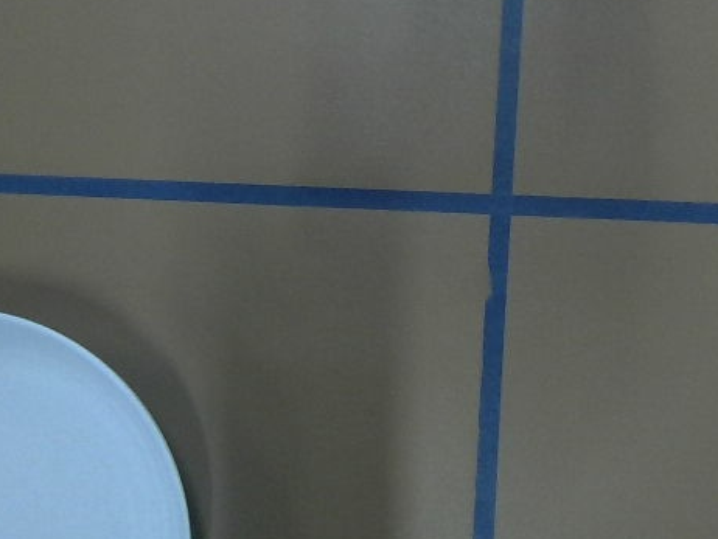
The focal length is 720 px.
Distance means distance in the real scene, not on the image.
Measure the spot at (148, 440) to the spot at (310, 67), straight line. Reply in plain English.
A straight line from the spot at (148, 440) to the spot at (310, 67) would be 19.7 cm long.
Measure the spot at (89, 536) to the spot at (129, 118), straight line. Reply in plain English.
A straight line from the spot at (89, 536) to the spot at (129, 118) would be 21.0 cm long.
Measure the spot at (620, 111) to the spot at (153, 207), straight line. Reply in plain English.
A straight line from the spot at (620, 111) to the spot at (153, 207) would be 23.5 cm long.
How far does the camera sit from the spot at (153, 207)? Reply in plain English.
Along the camera's viewing axis, the spot at (153, 207) is 36.6 cm out.
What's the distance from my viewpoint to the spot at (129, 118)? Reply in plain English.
From the look of it, the spot at (129, 118) is 36.8 cm from the camera.
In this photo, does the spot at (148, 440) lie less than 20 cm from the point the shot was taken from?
no
